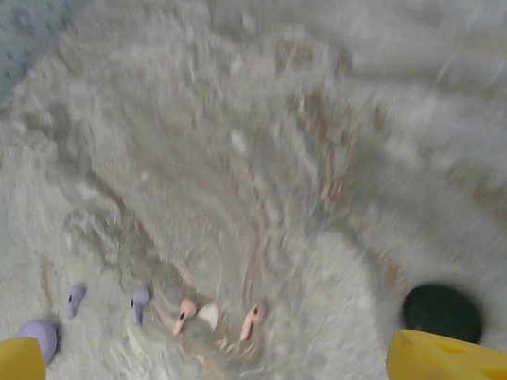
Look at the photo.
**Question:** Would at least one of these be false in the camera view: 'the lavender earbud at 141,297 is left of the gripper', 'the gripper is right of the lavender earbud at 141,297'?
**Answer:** no

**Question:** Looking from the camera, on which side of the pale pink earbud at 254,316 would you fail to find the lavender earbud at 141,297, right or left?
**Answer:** right

